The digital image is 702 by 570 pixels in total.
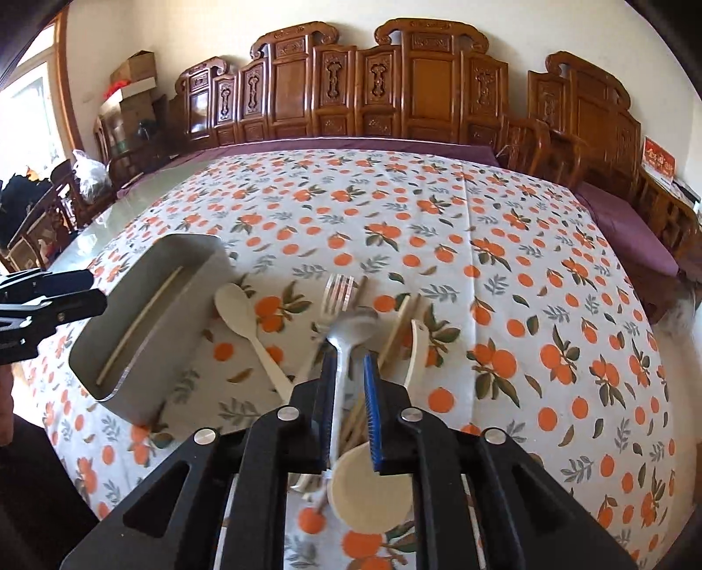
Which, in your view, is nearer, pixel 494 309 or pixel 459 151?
pixel 494 309

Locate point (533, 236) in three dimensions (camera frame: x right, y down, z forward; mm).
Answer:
(269, -87, 321)

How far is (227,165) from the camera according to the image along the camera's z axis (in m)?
0.633

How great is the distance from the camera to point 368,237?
0.328 metres

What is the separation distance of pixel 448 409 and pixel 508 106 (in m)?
1.272

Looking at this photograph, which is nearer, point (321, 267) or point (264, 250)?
point (321, 267)

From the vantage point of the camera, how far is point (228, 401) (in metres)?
0.191

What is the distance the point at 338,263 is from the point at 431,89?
1.123 meters

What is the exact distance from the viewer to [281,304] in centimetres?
26.0

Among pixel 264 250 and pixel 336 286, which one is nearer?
pixel 336 286

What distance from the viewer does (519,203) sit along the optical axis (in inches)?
15.40

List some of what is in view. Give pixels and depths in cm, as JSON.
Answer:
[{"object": "fork", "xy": [336, 290], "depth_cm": 27.0}]

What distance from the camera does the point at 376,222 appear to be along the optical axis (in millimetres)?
353

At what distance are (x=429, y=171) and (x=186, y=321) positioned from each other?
1.598 ft

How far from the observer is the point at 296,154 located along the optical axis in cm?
60.6

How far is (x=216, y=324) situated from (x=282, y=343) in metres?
0.079

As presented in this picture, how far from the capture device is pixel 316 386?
0.313 ft

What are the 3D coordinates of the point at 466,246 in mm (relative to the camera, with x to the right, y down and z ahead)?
(143, -61, 307)
